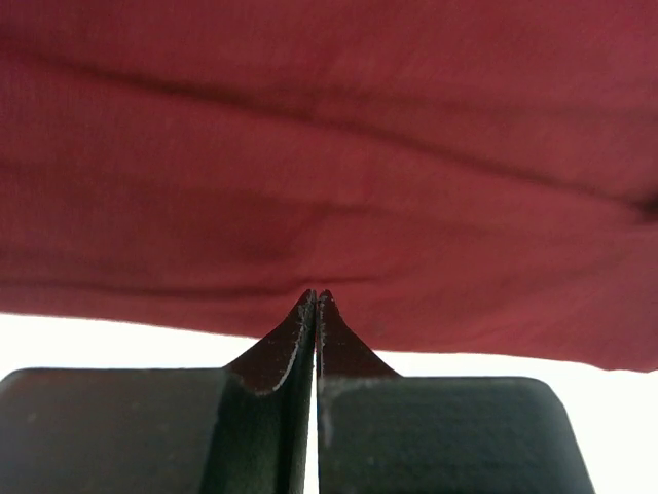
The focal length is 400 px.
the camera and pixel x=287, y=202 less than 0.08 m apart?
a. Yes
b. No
b
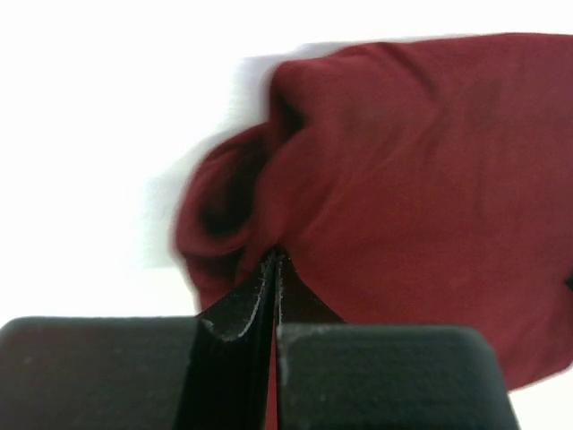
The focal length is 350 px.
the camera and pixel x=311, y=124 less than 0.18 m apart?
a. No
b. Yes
b
